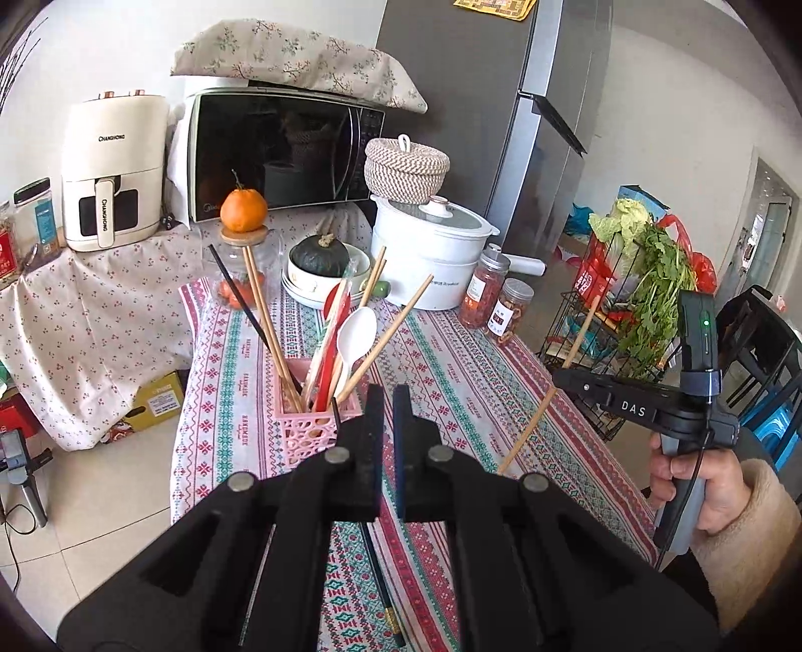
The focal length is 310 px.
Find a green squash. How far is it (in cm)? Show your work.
Position in the image: (319, 254)
Endpoints: (291, 249), (349, 259)
Span in pixels = sqrt((349 - 291)**2 + (259 - 249)**2) = 59 px
Physical span ~ 10.3 cm
Distance = focal length * physical span / span in pixels = 310 * 10.3 / 59 = 54.1 cm
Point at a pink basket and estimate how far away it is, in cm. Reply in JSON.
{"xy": [307, 433], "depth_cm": 26.0}
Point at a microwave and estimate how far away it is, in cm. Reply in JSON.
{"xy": [293, 146], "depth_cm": 53.3}
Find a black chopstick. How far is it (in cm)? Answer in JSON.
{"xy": [232, 286], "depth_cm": 25.2}
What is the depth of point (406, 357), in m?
0.477
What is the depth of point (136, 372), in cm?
46.7
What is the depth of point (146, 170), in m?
0.386
